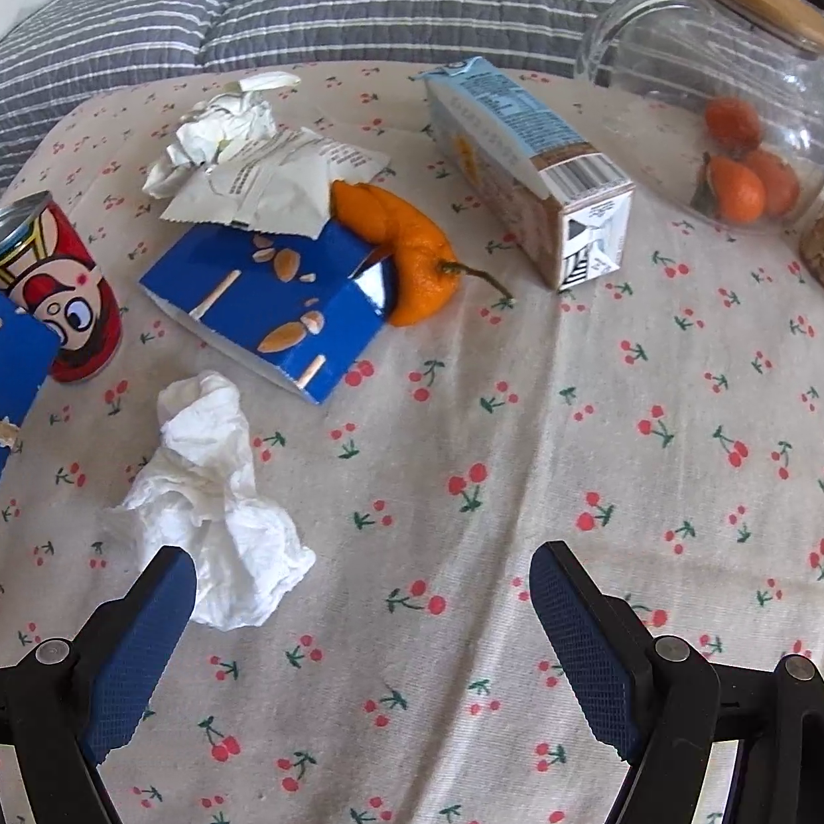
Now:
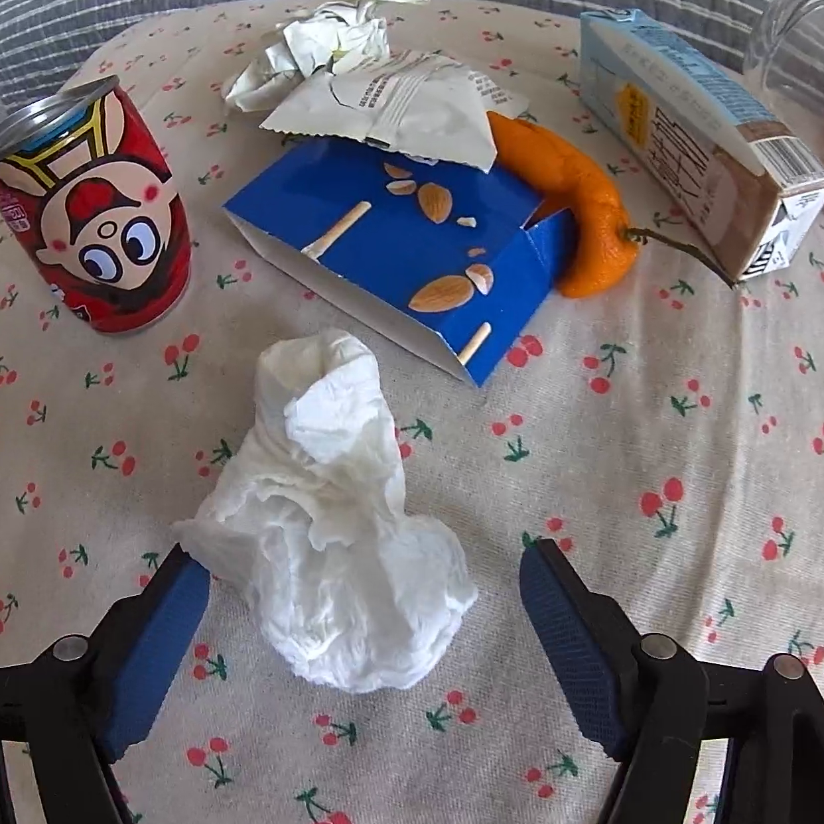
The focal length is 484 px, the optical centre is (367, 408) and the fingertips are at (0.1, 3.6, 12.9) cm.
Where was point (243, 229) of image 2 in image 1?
[154, 298]
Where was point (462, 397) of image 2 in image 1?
[309, 412]
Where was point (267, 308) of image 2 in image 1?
[175, 356]
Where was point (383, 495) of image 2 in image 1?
[230, 483]
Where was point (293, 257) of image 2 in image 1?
[186, 318]
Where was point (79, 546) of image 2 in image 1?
[48, 542]
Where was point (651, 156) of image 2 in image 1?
[484, 192]
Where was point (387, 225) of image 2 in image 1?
[251, 286]
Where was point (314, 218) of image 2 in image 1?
[200, 286]
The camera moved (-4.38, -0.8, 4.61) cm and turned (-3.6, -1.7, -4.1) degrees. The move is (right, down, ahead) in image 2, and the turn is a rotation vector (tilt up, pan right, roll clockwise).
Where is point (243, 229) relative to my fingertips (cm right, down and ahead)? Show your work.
Match in image 1: (154, 298)
Lens distortion: too large to triangulate
Estimated depth ≈ 15.1 cm
Right of the camera ≈ -4.2 cm
Down from the camera ≈ -6.0 cm
Offset = (right, down, depth) - fingertips = (-4.2, -6.0, 15.1) - (0.1, 3.6, 12.9) = (-4.3, -9.6, 2.2) cm
Would closing now pinch that exact spot? no
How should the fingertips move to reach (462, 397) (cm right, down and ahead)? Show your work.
Match in image 1: (309, 412)
Lens distortion: small
With the camera's turn undone = (309, 412) rotated by (3.6, 1.7, 4.1) degrees = (324, 378)
Shift in x = 324 - 462 = -138 px
Pixels from centre = 324 - 367 = -43 px
Depth = (focal length × move right - pixels from centre × move ahead) / shift = (484 × (-4.38) - (-43) × 4.61) / (-138) = (-2119.92 - (-198.23)) / (-138) = -1921.69 / (-138) = 13.9 cm
Right of the camera = (x - centre x) × depth / focal length = (462 - 367) × 13.9 / 484 = 2.7 cm
Down from the camera = (y - centre y) × depth / focal length = (397 - 408) × 13.9 / 484 = -0.3 cm
Offset = (right, down, depth) - fingertips = (2.7, -0.3, 13.9) - (0.1, 3.6, 12.9) = (2.6, -3.9, 1.0) cm
Would closing now pinch that exact spot? no
